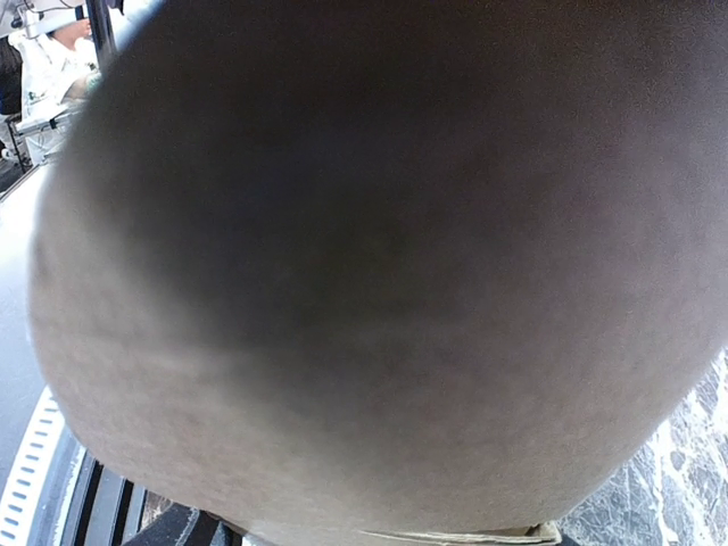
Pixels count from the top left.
Measured from the camera, pixel (565, 405) is 5 cm away.
In terms of distance to the camera, between pixel (139, 529) and pixel (54, 56) the larger belongs to pixel (54, 56).
Of pixel (366, 411) and pixel (59, 446), the more remote from the camera is pixel (59, 446).
Judging by eye, pixel (462, 447) is 5 cm from the camera.
